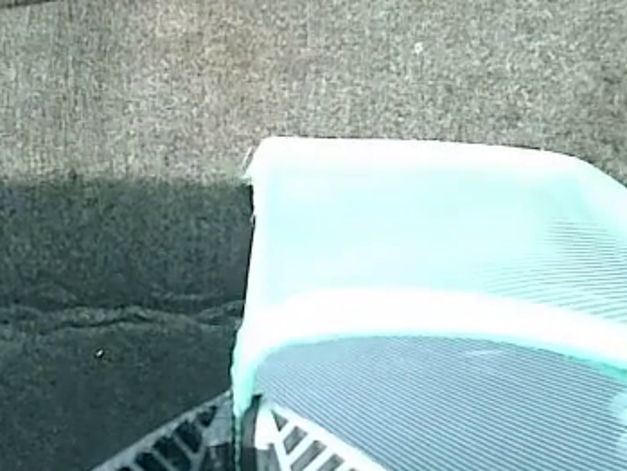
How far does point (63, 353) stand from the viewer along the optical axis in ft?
0.92

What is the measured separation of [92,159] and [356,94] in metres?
0.09

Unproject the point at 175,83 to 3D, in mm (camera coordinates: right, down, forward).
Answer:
(-48, -53, 290)

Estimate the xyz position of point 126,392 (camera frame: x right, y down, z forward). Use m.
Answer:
(-0.064, 0.054, 0.277)

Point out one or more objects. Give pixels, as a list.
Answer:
- mint pouch (530,412)

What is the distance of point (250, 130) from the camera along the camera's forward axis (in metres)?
0.29

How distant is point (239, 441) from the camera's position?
0.13 m

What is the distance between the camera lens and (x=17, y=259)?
27.8cm

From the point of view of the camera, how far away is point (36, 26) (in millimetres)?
282

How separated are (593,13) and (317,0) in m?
0.09

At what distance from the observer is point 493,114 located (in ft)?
0.93

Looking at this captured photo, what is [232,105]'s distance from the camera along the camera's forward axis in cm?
28.9

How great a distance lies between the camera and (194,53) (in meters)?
0.29

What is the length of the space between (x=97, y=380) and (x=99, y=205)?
0.06 metres
